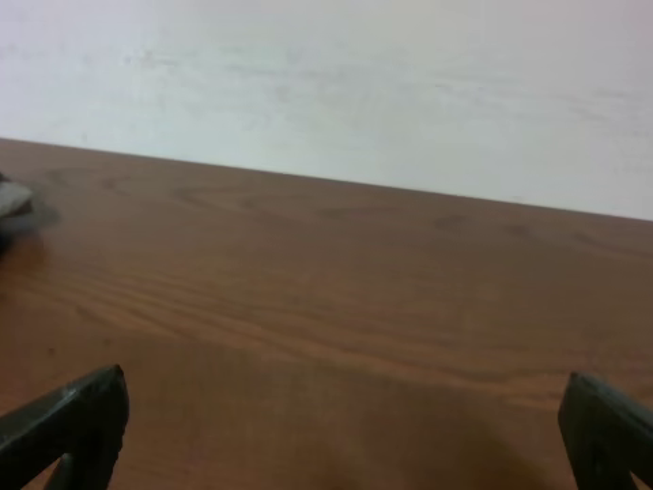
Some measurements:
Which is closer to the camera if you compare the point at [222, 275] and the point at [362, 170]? point at [222, 275]
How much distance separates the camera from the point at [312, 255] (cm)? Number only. 46.1
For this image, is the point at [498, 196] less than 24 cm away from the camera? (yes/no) No
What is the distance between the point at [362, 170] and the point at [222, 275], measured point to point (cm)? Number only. 27.4
